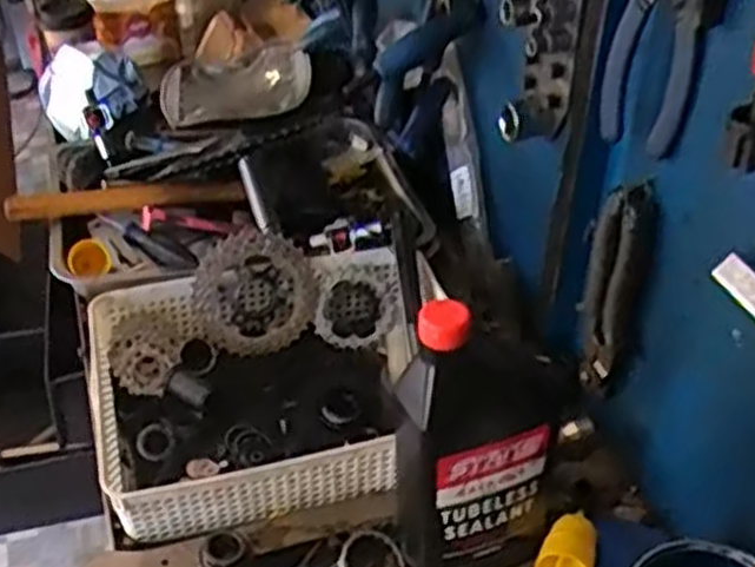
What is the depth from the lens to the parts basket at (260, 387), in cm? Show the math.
Edge pixels: (244, 229), (244, 525)
Physical size across the line of sight ≈ 26.8 cm
Apparent size = 525 − 229 = 296 px
Focal length ≈ 900 px
Distance from the camera = focal length × physical size / apparent size = 900 × 26.8 / 296 = 81.5 cm
